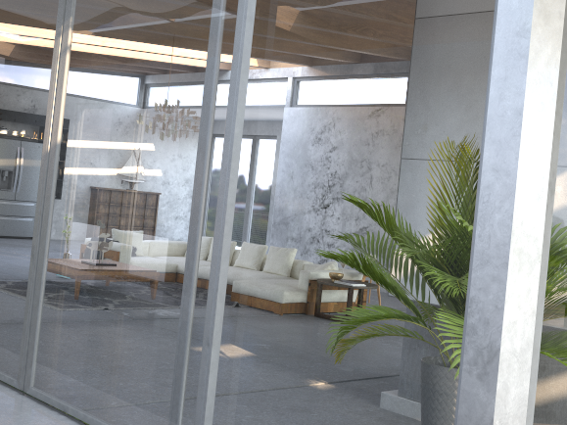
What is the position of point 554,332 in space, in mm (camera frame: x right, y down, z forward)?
(1042, 461, 3290)

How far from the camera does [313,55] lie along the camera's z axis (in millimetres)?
3893

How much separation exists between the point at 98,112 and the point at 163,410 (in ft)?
5.83

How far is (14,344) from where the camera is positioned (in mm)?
5692

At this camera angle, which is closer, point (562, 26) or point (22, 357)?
point (562, 26)

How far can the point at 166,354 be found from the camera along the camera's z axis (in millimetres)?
4437

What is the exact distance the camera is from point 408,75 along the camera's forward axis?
11.4ft

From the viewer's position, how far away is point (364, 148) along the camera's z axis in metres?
3.62

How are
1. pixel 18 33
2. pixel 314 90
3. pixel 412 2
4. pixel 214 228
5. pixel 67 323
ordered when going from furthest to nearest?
pixel 18 33
pixel 67 323
pixel 214 228
pixel 314 90
pixel 412 2

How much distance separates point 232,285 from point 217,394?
0.53 m

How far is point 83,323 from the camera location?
5.07m

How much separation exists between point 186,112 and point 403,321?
1.71m

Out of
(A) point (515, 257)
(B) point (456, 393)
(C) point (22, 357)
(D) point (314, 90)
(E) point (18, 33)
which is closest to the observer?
(A) point (515, 257)

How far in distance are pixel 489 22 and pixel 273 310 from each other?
163cm

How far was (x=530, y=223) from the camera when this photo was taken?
302 centimetres

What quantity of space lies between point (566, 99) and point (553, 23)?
0.33m

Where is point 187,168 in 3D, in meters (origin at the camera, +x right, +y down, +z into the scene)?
(-0.48, -0.22, 4.41)

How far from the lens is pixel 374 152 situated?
3578mm

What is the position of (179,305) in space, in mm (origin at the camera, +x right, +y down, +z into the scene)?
(-513, 458, 4384)

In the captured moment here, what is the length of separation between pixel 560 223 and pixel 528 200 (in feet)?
1.12

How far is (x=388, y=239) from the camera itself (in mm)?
3493

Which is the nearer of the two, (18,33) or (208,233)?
(208,233)

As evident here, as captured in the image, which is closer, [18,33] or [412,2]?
[412,2]
